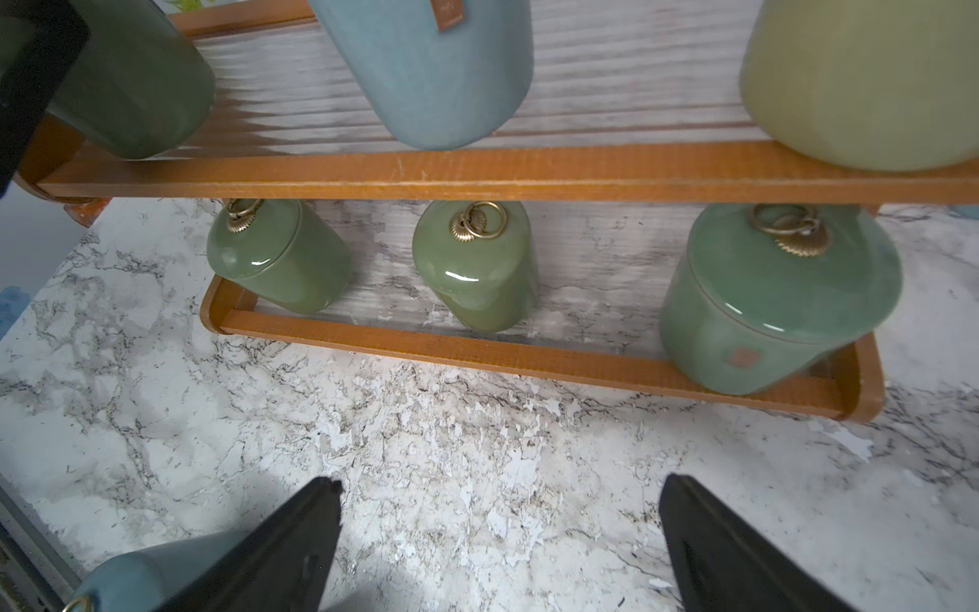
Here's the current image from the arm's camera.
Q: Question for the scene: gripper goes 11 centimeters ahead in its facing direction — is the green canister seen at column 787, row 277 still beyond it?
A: No
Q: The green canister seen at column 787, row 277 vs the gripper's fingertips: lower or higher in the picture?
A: Higher
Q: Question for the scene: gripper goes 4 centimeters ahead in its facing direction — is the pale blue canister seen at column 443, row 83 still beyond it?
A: Yes
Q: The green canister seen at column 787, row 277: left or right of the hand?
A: Right
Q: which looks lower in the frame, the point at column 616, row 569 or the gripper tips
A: The point at column 616, row 569
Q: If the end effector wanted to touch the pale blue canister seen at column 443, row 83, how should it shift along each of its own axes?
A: Left by 1.8 centimeters, up by 9.9 centimeters and forward by 7.9 centimeters
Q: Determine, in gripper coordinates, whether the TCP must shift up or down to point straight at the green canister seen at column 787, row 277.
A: Up
